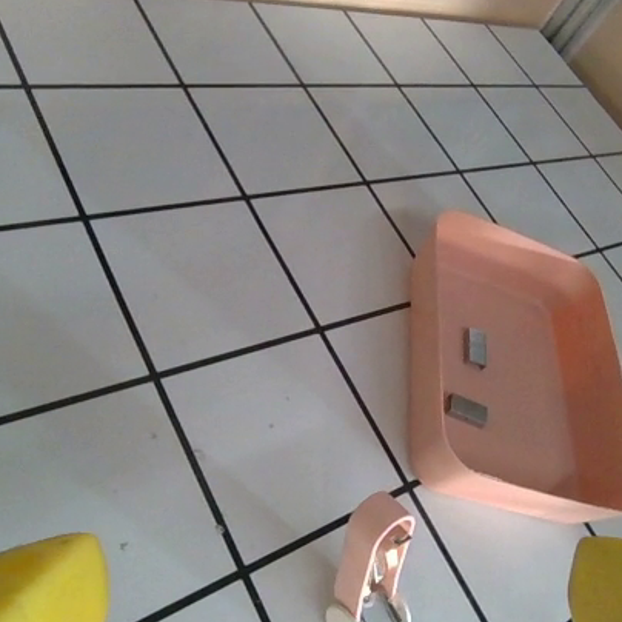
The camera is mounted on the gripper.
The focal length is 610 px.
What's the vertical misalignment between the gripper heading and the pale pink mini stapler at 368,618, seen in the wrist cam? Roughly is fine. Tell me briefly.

14 cm down in the tool frame.

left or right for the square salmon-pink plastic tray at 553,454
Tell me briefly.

Going by the photo, right.

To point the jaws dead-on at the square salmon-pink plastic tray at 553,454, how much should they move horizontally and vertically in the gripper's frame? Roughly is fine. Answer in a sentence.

It's 13 cm right and 15 cm down.

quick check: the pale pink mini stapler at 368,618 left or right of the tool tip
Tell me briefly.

right

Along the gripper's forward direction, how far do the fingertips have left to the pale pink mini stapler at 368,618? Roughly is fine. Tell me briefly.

11 cm more.

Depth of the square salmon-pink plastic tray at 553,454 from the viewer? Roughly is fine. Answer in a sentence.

The depth is 37 cm.

